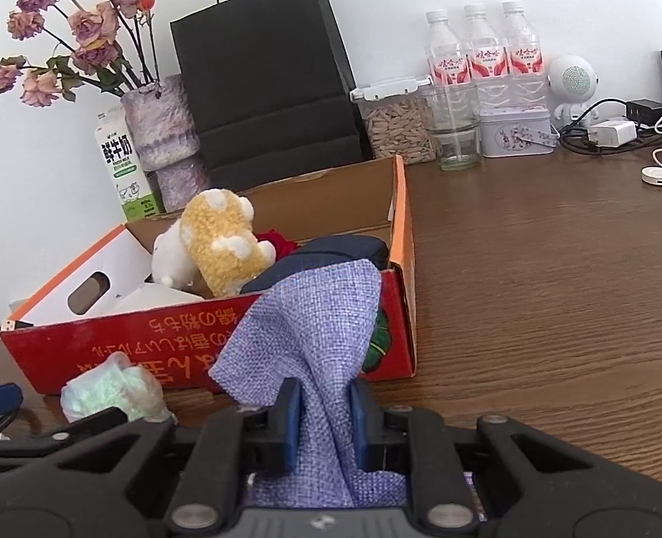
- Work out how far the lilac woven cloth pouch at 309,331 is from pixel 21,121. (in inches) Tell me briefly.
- Just about 42.8 inches.
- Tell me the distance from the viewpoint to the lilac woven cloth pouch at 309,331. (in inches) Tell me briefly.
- Approximately 5.9 inches.
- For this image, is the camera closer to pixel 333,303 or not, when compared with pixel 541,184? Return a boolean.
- true
